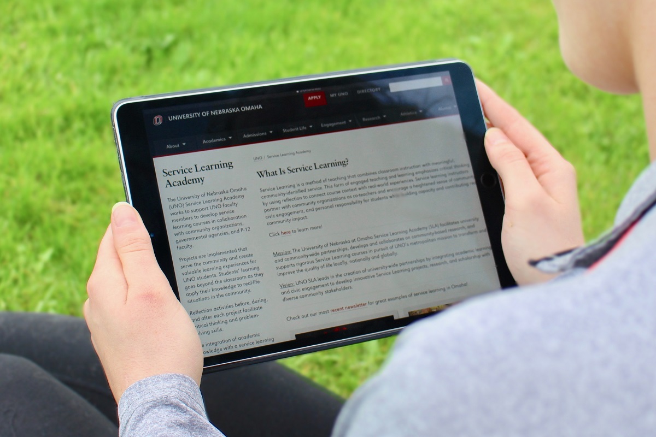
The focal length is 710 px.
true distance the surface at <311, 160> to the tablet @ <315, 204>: 30 mm
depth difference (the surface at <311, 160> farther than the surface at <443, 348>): 204 mm
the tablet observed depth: 482 mm
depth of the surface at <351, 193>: 485 mm
